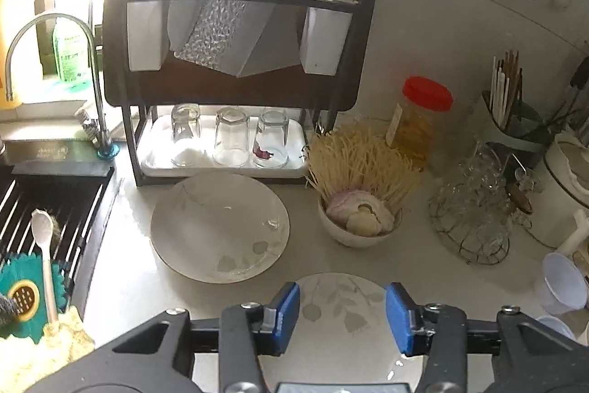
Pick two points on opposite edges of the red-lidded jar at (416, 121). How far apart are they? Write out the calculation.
Actual span ≈ 8.0 cm
Endpoints: (394, 111), (435, 129)
Span in the image = √((435 - 394)² + (129 - 111)²) = 45 px
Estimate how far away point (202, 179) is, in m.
0.458
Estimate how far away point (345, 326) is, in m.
0.394
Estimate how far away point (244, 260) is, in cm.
42.3
